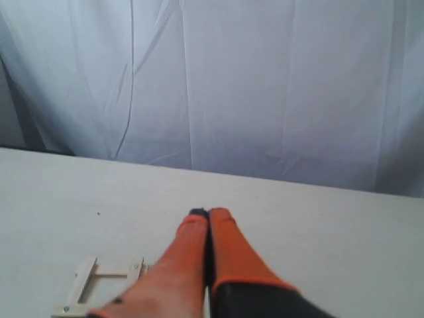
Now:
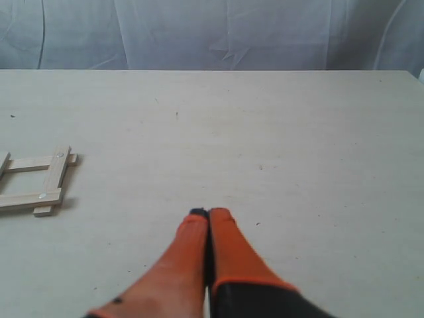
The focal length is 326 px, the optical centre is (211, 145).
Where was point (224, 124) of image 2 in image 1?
[274, 247]
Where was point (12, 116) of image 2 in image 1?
[98, 213]
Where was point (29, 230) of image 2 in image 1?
out of view
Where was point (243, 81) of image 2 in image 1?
[294, 196]
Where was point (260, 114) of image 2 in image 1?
[308, 240]
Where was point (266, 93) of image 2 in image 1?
[315, 214]
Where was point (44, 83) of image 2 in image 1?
[124, 179]
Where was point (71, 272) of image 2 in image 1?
out of view
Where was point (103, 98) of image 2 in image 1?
[171, 201]
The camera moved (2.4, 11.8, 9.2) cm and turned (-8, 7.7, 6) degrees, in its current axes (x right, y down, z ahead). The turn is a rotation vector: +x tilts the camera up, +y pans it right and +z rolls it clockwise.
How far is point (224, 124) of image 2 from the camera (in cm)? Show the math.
Match in image 1: (274, 247)
Lens distortion: small
With the camera's turn undone = (274, 247) rotated by (8, -7.7, -6) degrees = (236, 193)
Shift in y = 193 − 124 = 69 px
Pixels from centre = 193 − 145 = 48 px
Depth = (focal length × move down − pixels from centre × move ahead) / shift = (326 × 11.8 − 48 × 9.2) / 69 = (3846.8 − 441.6) / 69 = 3405.2 / 69 = 49.4 cm
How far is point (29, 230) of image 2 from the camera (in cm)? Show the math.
Match in image 1: out of view, so can't triangulate
Estimated depth ≈ 33.9 cm
